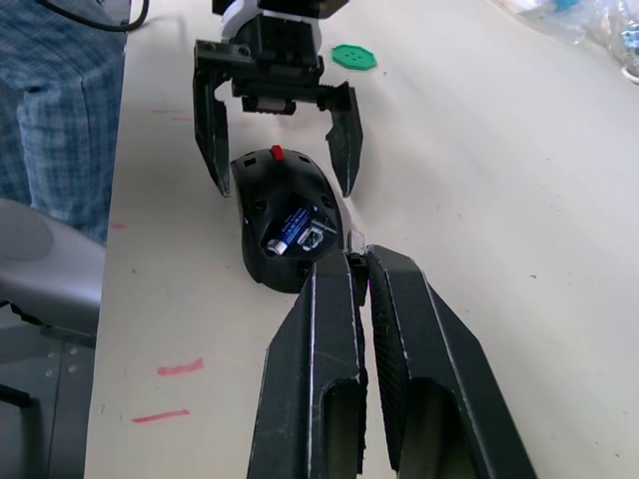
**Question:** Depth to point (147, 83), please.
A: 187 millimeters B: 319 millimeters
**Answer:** B

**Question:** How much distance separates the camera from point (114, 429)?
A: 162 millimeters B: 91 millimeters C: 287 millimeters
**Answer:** A

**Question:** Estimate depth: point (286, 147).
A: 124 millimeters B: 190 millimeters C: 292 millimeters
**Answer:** C

